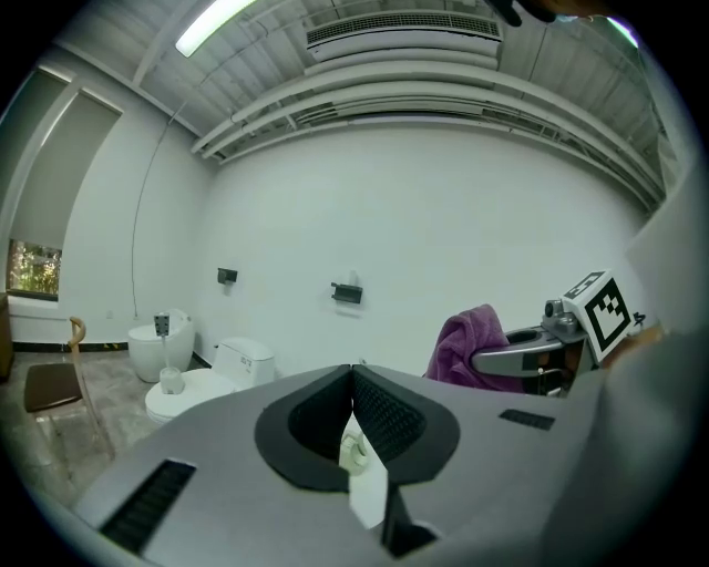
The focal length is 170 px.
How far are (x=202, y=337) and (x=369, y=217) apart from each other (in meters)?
2.014

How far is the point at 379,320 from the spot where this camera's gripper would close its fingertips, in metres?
0.861

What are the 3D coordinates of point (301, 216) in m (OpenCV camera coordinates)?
(-0.386, -0.506, 1.166)

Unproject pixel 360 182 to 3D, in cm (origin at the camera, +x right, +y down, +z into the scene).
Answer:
(4.9, -72.1, 106.9)

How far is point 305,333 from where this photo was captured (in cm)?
106.7

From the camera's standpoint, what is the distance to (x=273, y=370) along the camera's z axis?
0.924 meters

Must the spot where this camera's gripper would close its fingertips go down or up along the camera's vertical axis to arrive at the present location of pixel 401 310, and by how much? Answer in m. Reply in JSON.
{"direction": "down", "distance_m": 0.097}

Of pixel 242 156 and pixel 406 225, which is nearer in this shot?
pixel 406 225

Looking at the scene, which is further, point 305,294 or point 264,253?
point 264,253

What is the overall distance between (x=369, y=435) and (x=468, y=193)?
4.142 feet

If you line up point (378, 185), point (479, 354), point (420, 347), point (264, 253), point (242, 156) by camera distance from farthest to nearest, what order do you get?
point (242, 156)
point (264, 253)
point (378, 185)
point (420, 347)
point (479, 354)

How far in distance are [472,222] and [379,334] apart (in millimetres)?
880

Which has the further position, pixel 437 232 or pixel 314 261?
pixel 314 261

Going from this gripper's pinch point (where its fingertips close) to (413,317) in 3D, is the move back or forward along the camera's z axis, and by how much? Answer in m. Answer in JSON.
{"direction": "forward", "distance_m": 0.782}

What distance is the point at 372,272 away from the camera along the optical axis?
38.63 inches

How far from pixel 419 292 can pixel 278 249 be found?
1.032 m

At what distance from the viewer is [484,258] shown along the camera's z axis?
2.648 ft

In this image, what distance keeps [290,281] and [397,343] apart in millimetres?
811

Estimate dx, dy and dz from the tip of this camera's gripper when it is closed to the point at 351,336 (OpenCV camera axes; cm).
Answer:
(-1.9, 26.1, 87.1)

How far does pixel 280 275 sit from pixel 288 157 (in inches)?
45.18

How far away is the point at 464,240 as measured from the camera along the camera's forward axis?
85.0cm

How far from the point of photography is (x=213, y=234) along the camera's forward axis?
58.18 inches

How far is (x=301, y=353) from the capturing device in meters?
1.059

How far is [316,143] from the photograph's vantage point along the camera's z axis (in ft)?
4.061

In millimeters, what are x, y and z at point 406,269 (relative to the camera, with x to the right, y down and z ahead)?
(300, -83, 930)

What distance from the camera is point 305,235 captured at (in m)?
1.140

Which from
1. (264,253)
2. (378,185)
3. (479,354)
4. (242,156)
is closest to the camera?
(479,354)
